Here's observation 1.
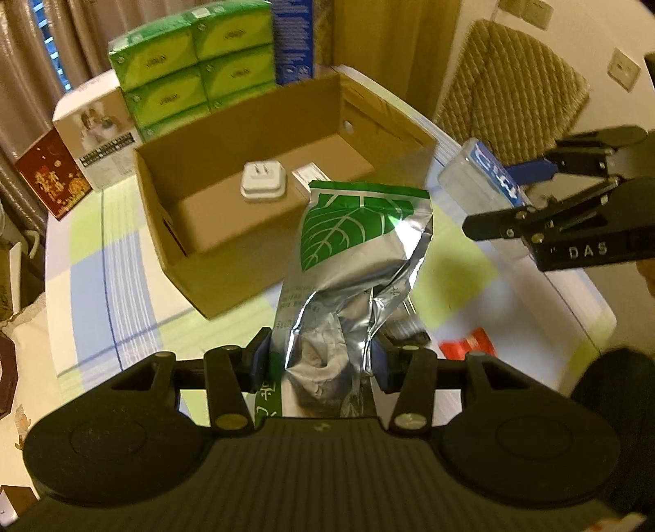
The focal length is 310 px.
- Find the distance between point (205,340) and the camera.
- Around 0.336 m.
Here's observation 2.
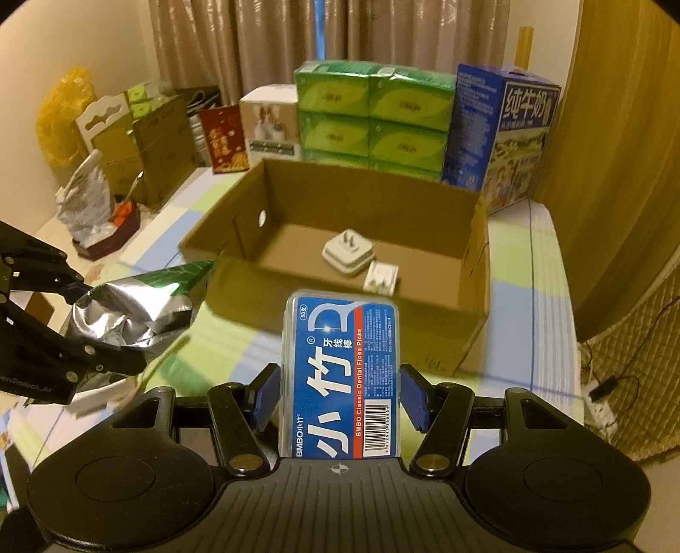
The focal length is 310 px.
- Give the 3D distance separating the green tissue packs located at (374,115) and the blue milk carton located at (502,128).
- My estimate is 0.208 m.
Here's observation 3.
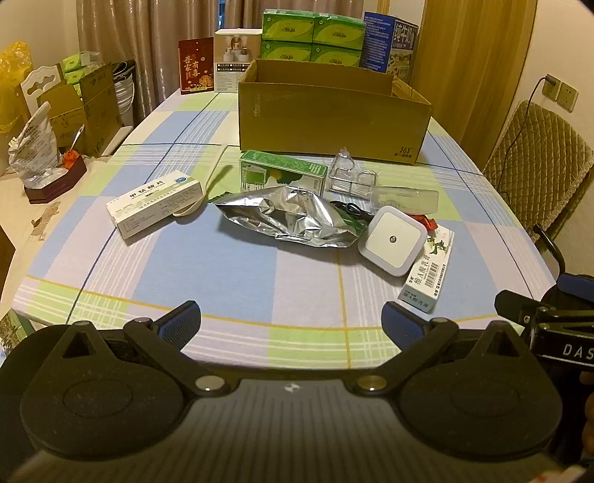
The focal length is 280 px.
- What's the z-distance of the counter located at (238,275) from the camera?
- Approximately 0.306 m.
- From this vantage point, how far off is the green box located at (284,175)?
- Its depth is about 0.345 m.
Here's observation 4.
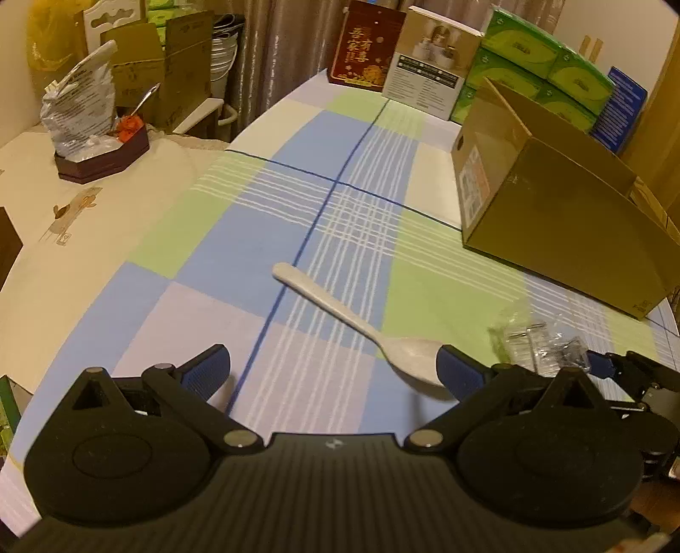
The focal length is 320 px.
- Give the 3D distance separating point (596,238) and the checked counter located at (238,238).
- Looks like 0.333 m.
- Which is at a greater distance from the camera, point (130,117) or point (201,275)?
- Point (130,117) lies farther out.
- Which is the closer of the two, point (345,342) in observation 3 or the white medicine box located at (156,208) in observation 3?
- point (345,342) in observation 3
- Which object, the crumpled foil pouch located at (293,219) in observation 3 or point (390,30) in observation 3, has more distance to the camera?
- point (390,30) in observation 3
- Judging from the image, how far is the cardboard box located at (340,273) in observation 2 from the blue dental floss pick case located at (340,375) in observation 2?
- I get 0.339 m.
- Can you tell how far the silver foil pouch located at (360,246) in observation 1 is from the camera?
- Depth: 0.138 m.
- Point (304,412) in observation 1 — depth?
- About 0.121 m from the camera.
